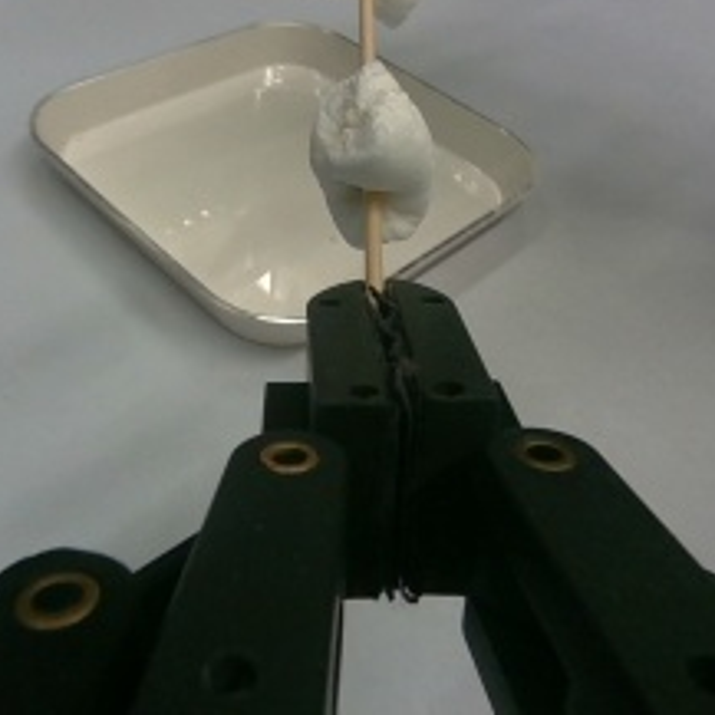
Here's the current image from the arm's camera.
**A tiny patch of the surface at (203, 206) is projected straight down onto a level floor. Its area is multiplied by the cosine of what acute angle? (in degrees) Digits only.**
0

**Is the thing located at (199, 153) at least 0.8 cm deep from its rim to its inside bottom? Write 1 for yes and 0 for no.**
1

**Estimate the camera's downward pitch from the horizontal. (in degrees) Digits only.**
50

